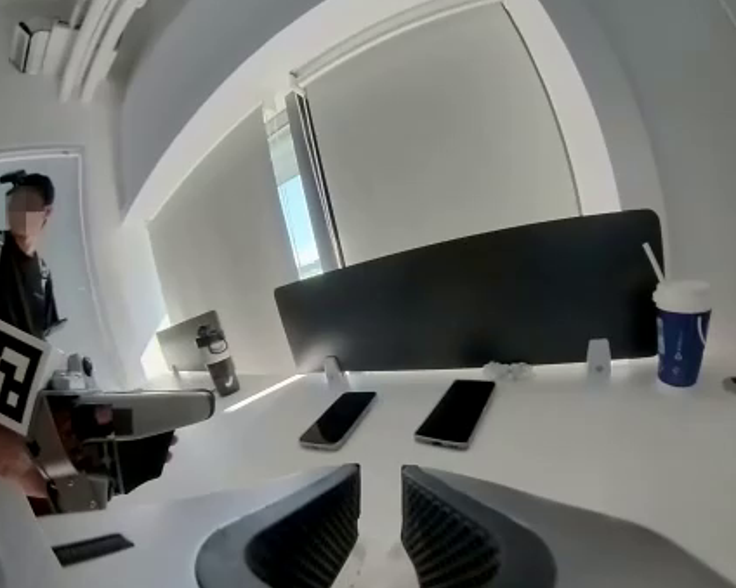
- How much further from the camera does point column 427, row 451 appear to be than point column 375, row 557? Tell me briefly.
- Point column 427, row 451 is 0.128 meters farther back.
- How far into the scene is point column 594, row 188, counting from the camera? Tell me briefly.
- Roughly 0.446 meters from the viewpoint.
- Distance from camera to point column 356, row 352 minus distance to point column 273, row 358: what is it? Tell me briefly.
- Something like -0.452 meters.
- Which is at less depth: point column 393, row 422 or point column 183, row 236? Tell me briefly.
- Point column 393, row 422 is closer.
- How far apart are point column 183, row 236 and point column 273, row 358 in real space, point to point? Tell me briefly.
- It comes to 0.882 meters.
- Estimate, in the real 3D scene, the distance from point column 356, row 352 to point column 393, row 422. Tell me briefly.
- Straight line: 0.229 meters.
